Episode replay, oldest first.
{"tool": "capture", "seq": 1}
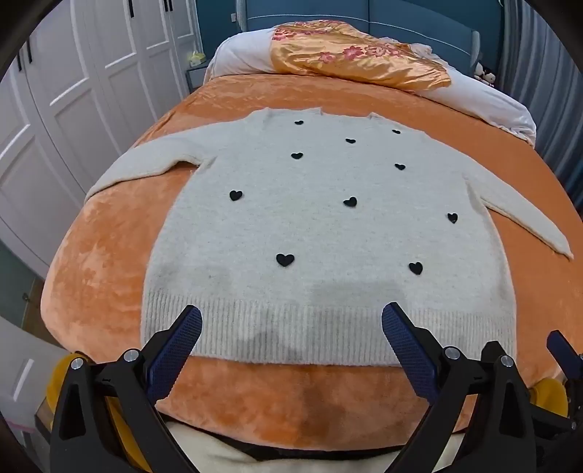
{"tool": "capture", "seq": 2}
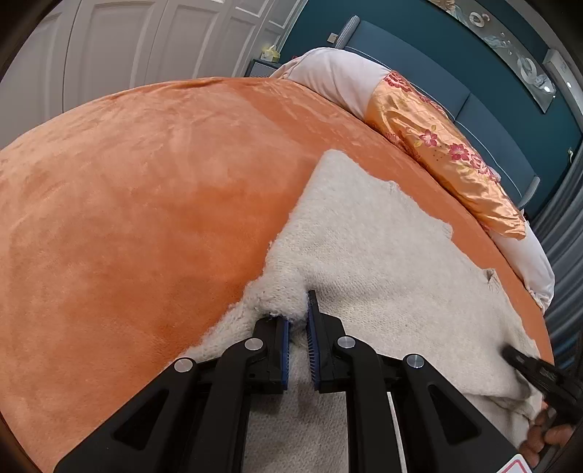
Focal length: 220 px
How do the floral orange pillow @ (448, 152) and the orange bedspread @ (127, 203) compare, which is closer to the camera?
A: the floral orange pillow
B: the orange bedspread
B
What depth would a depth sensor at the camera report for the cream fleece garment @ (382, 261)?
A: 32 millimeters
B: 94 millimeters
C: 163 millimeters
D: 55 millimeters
C
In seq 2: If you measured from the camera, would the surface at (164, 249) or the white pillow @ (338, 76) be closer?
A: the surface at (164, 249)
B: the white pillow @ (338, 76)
A
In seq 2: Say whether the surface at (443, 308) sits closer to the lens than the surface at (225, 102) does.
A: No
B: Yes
B
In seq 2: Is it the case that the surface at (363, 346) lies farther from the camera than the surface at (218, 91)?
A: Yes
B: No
B
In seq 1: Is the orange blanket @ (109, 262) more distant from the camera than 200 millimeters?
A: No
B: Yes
B
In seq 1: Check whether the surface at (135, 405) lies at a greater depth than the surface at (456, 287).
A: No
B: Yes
A
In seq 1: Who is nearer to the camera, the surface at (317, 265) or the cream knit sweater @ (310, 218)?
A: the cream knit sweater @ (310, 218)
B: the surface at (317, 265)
B
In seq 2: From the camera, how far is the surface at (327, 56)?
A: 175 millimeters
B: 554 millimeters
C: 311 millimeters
B
